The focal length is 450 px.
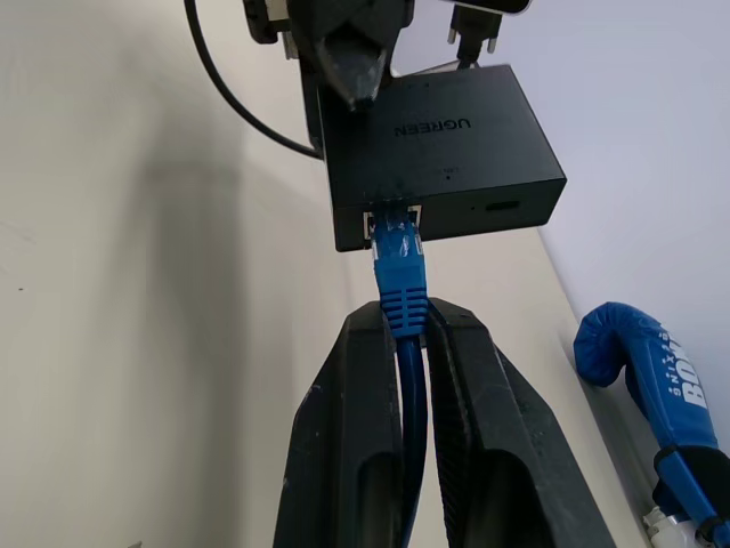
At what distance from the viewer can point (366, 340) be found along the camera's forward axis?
0.244ft

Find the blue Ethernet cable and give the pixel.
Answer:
[398, 275]

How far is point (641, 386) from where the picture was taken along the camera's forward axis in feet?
1.474

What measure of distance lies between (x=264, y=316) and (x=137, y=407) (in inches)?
3.22

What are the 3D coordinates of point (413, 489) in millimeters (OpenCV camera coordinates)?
(10, 39, 82)

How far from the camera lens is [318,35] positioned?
4.21 inches

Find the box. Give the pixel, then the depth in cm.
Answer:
[456,137], 12.1 cm

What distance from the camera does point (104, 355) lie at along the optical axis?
0.167 metres

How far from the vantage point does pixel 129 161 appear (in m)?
0.224

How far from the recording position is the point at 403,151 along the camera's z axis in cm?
11.8

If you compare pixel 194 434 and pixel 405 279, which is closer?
pixel 405 279

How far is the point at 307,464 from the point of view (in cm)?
6.1

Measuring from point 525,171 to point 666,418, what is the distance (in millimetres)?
421

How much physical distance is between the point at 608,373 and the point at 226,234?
47.8cm

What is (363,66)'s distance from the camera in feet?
0.375

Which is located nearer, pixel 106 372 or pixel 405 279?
pixel 405 279

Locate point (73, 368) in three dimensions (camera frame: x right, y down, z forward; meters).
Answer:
(-0.100, 0.033, 0.156)

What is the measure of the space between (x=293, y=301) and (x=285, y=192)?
86mm

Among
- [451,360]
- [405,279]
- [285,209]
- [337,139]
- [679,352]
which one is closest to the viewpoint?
[451,360]
